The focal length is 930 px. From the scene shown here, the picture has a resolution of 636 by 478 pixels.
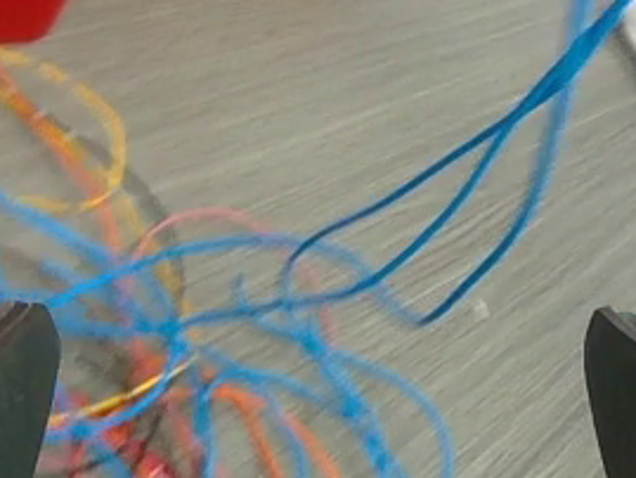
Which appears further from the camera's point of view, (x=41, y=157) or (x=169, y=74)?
(x=169, y=74)

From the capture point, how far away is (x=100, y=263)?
1.042ft

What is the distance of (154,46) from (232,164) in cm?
6.0

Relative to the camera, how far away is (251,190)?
372 millimetres

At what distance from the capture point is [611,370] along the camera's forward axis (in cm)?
13.9

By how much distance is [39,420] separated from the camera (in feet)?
0.47

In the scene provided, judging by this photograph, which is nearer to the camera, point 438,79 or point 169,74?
point 169,74

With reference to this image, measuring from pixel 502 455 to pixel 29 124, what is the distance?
225 millimetres

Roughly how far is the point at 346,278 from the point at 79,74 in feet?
0.43

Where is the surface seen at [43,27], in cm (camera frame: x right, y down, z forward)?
(-10.1, -7.8, 34.2)

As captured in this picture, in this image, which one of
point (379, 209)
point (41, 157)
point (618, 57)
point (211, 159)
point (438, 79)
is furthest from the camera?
point (618, 57)

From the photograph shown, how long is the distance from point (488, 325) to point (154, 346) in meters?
0.16

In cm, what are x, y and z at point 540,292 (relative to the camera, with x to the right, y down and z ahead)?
(10.7, 2.5, 44.3)

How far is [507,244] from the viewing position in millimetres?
446

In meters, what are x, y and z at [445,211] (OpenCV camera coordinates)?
(0.054, -0.012, 0.392)

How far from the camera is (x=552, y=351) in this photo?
42.9 cm

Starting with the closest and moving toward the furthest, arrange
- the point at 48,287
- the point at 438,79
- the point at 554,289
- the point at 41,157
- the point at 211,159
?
the point at 48,287, the point at 41,157, the point at 211,159, the point at 554,289, the point at 438,79

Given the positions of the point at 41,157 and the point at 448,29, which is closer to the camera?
the point at 41,157

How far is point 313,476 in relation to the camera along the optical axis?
1.069ft

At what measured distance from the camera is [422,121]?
45.6 cm

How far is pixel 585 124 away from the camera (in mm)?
542

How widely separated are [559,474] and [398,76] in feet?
0.67

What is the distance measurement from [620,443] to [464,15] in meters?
0.42
